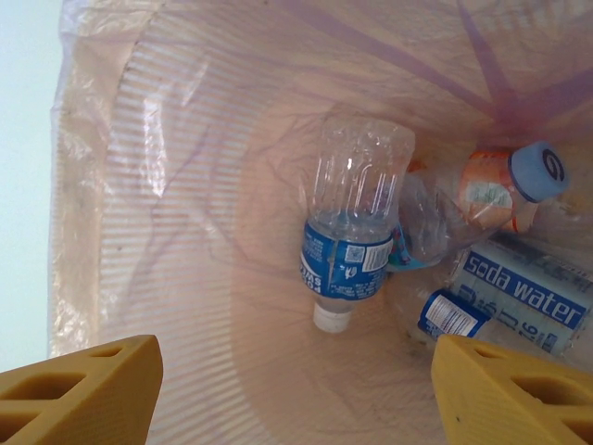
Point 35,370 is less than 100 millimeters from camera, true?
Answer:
yes
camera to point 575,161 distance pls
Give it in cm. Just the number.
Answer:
27.6
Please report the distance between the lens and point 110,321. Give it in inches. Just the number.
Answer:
7.5
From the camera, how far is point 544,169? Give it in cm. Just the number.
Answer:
23.5
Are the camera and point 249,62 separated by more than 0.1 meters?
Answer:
yes
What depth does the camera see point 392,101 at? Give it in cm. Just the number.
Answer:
22.1
